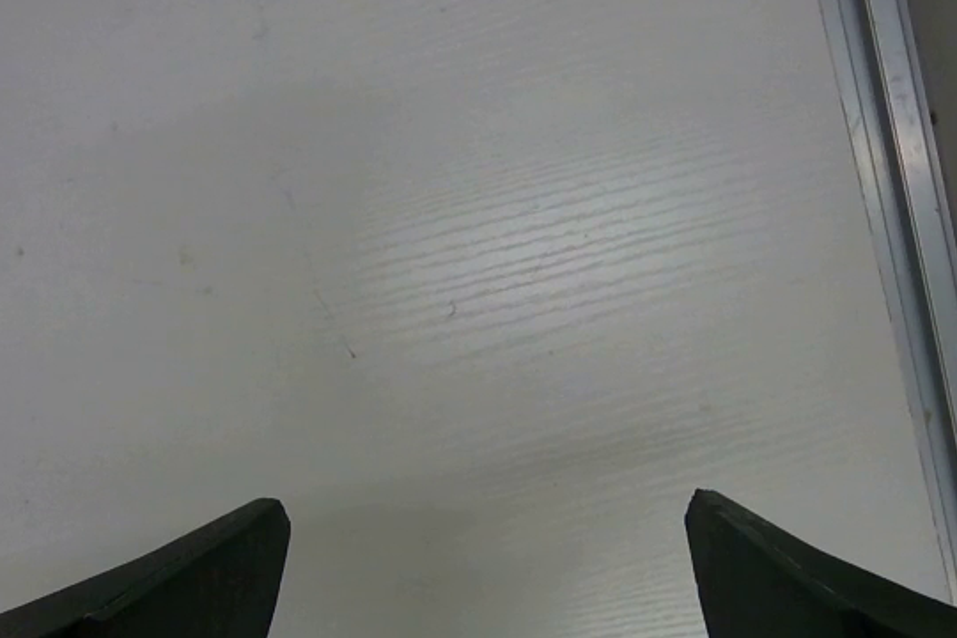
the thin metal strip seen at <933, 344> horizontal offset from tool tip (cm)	16 to the right
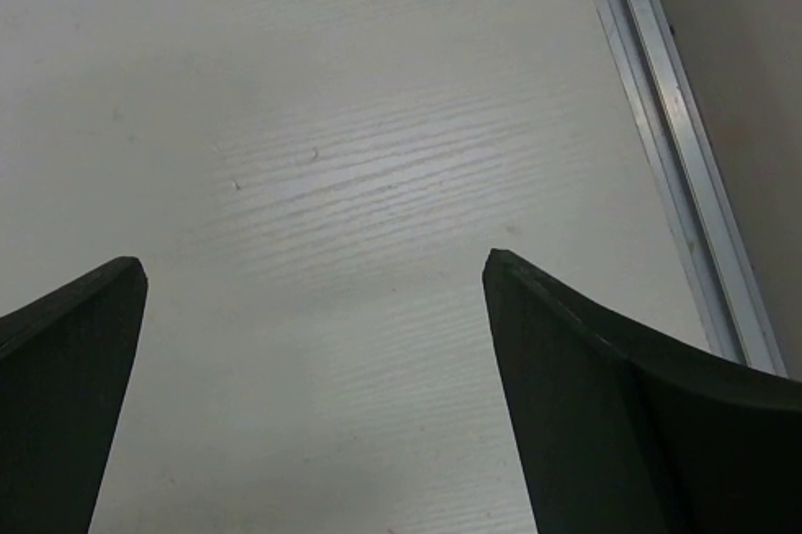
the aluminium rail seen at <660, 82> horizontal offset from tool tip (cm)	16 to the right
